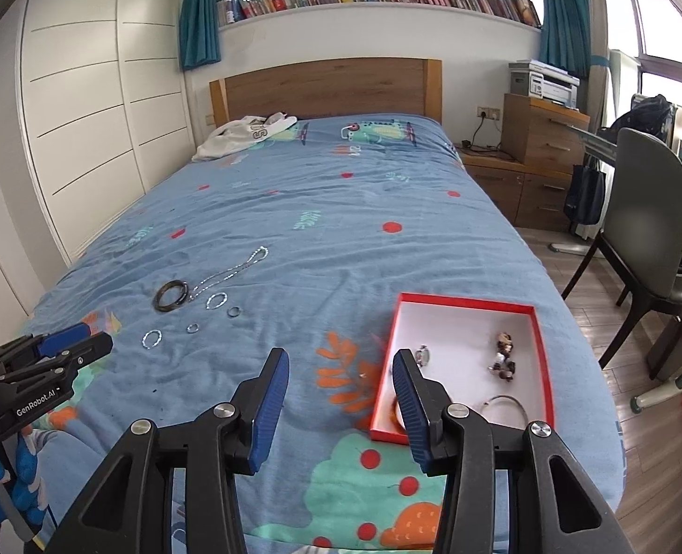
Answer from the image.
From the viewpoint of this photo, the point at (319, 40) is 1.37 meters away.
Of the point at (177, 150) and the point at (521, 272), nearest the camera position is the point at (521, 272).
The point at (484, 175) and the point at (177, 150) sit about 2.04 meters from each other.
